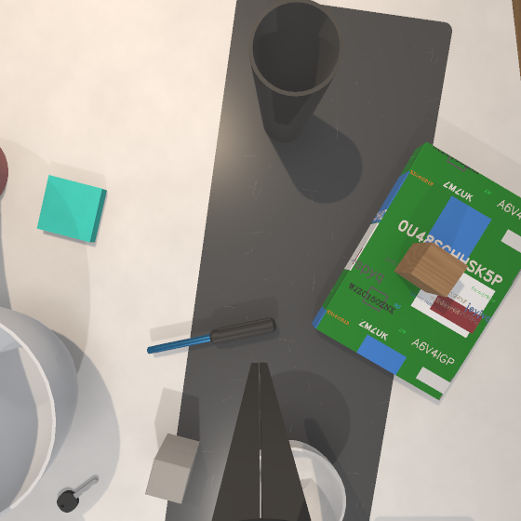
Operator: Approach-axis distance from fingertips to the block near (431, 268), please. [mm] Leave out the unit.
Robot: 88
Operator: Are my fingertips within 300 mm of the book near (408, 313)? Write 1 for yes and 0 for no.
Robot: 1
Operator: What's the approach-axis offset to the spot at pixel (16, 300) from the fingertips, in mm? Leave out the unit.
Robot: 138
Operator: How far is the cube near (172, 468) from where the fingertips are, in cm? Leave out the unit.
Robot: 19.7
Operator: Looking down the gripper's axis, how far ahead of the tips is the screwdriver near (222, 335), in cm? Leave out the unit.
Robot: 10.7
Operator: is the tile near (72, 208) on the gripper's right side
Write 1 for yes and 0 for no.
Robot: 0
